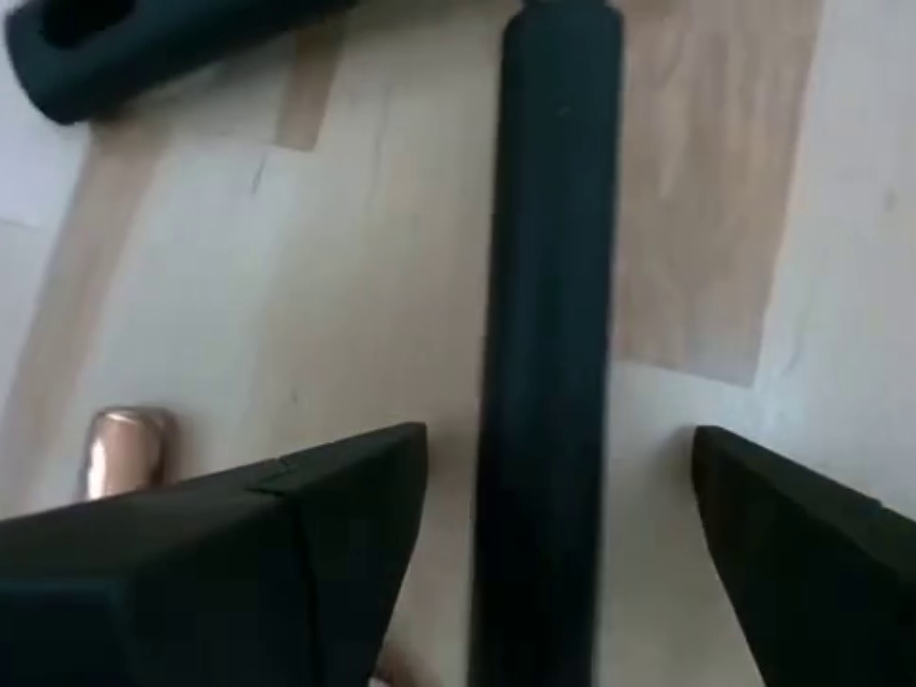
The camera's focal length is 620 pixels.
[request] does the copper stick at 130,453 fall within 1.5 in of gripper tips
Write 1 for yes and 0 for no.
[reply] 0
